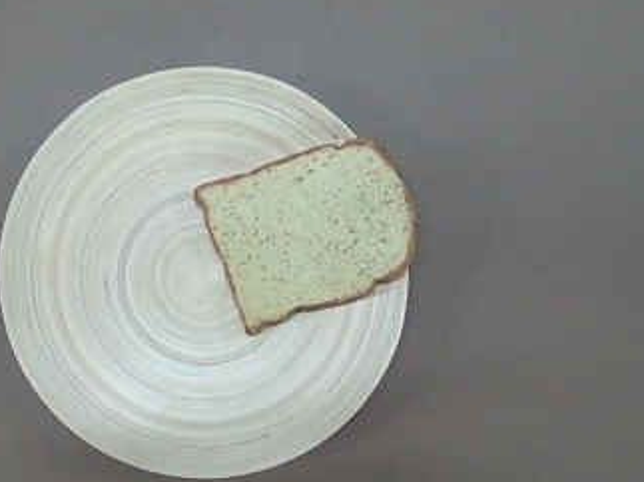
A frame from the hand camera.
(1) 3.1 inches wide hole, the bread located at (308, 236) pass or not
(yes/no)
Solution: no
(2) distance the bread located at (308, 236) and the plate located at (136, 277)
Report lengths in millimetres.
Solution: approximately 136 millimetres
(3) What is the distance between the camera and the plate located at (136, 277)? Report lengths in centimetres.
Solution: approximately 59.3 centimetres
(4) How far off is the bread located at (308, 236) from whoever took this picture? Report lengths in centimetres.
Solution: approximately 55.1 centimetres
